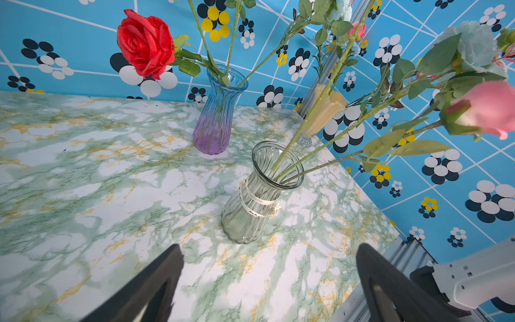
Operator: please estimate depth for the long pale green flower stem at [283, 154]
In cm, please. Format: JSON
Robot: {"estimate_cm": 32.2}
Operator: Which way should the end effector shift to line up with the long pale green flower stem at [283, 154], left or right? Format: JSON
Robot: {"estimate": "right"}
